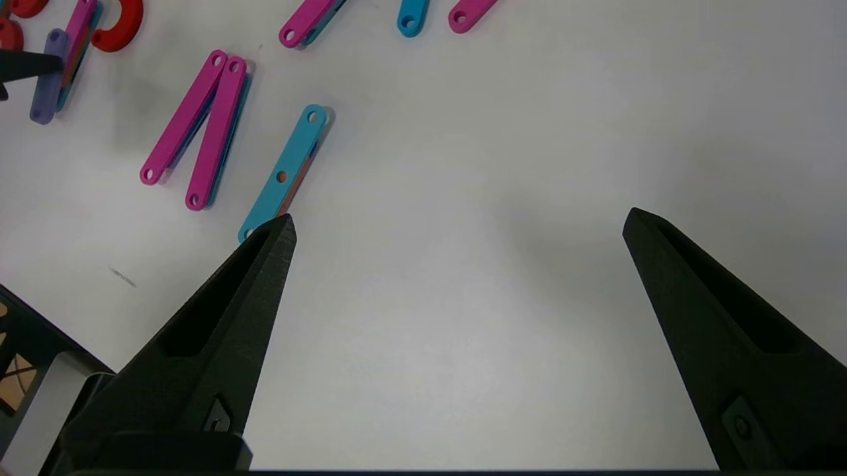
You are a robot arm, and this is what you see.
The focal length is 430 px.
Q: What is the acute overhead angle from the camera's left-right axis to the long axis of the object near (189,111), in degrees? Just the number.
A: 51
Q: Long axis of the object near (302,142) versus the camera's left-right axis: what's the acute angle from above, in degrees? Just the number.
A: 60
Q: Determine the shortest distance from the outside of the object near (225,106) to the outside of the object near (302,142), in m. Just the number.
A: 0.045
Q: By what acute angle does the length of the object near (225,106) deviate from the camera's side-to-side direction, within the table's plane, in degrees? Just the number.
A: 72
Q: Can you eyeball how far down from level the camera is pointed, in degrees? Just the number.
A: 71
